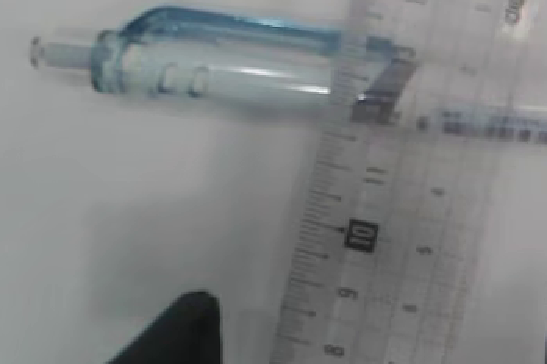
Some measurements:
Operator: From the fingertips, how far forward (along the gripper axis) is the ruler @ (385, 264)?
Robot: About 1.3 cm
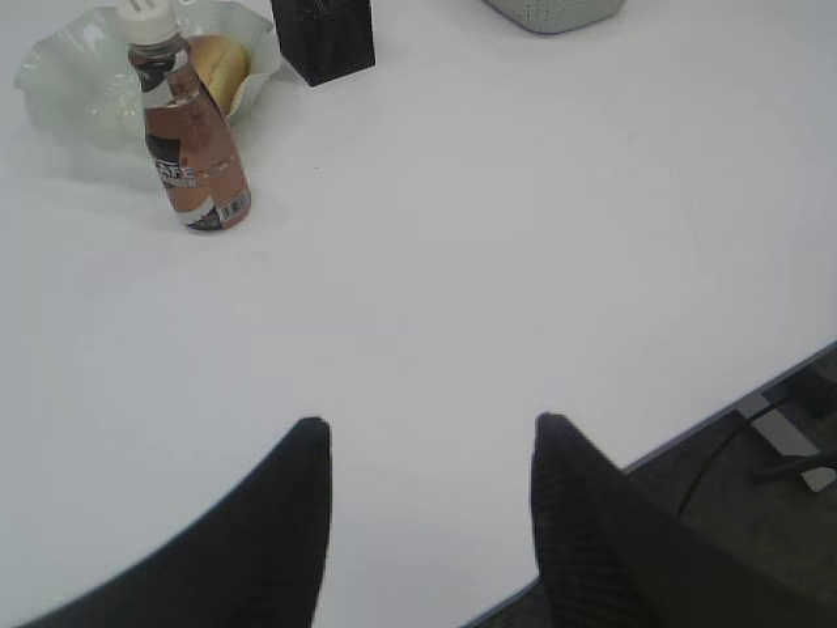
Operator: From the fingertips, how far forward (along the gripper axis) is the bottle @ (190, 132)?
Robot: About 33.7 cm
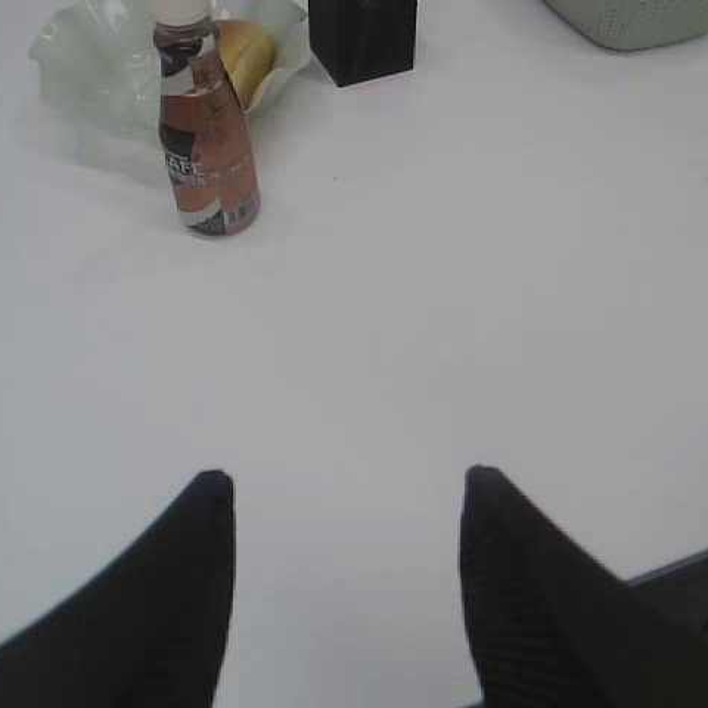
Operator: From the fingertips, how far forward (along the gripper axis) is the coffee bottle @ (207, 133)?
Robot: About 35.5 cm
